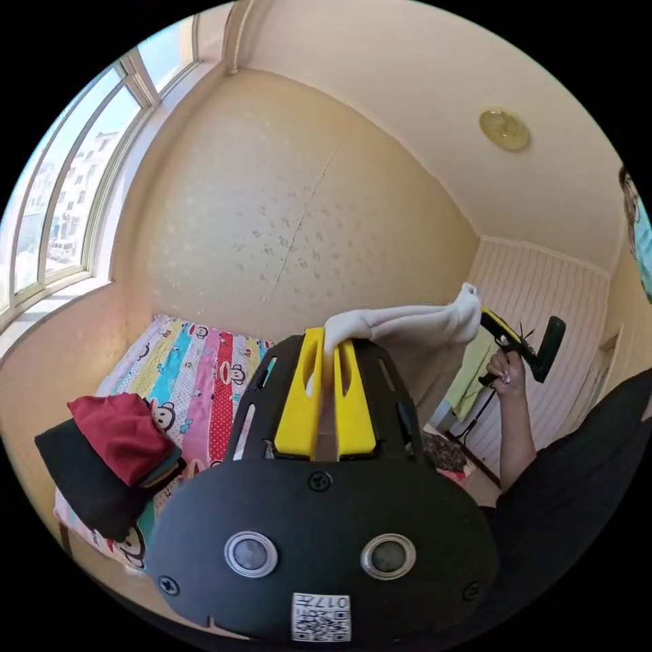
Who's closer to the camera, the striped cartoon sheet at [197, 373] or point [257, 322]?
striped cartoon sheet at [197, 373]

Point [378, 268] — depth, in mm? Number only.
2044

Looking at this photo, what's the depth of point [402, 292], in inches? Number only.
91.0

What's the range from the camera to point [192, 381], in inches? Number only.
37.5

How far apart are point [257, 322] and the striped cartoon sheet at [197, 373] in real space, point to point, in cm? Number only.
81.8

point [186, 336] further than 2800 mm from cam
No.

